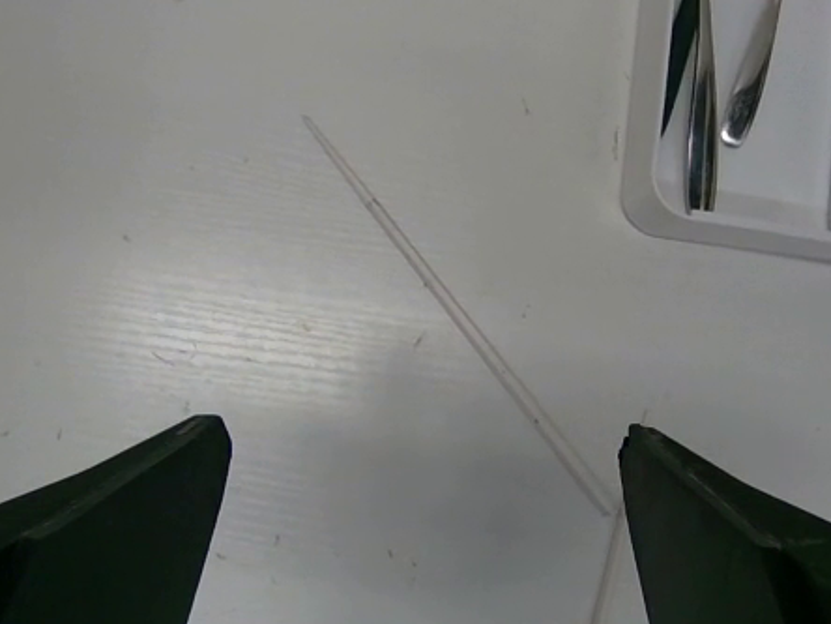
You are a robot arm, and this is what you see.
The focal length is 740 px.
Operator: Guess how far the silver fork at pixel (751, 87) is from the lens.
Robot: Looks like 13.9 inches.
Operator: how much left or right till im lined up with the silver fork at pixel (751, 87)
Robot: I'd say 5.9 inches to the right.
